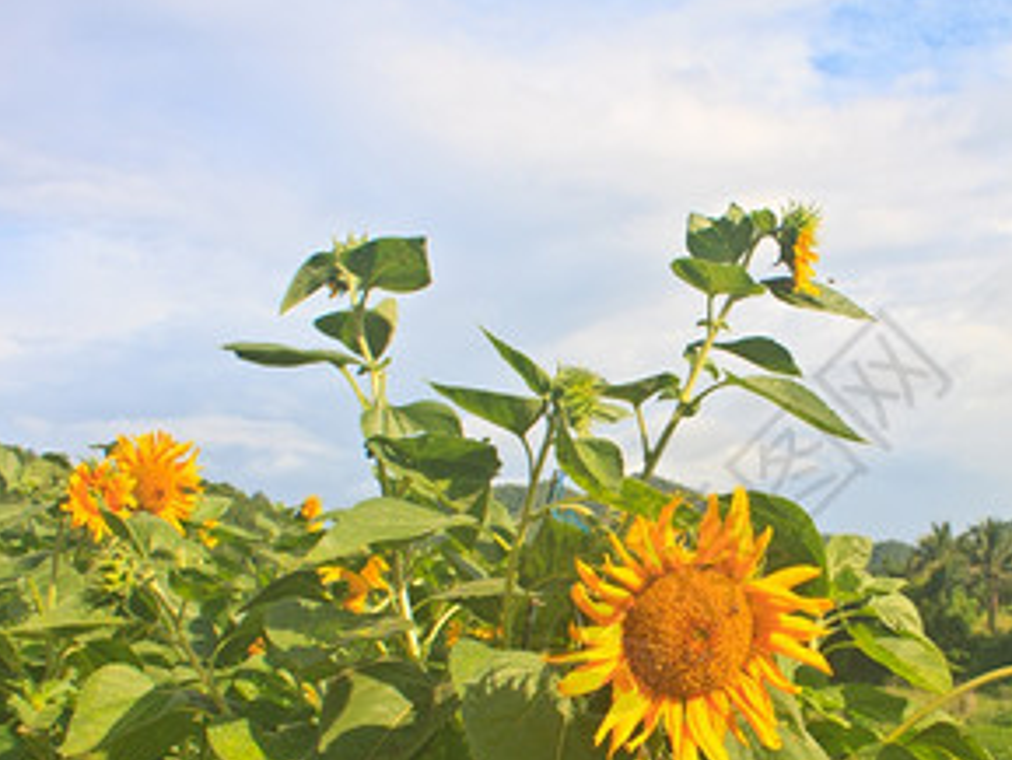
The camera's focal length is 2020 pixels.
From the viewpoint of this photo, the sunflower center disc seen at (688, 635) is 45.7 inches away.
The camera is separated from the plant stem seen at (688, 387) by 51.9 inches.
The camera is separated from the green stem seen at (989, 681) by 51.6 inches.
The estimated distance from the green stem seen at (989, 681) to the plant stem seen at (688, 387) is 10.8 inches.
Seen from the camera, the point at (523, 677) lies at a depth of 45.1 inches.
Measured from the camera, the point at (649, 621) is 45.5 inches away.
The point at (674, 614) appears at a camera distance of 45.8 inches.
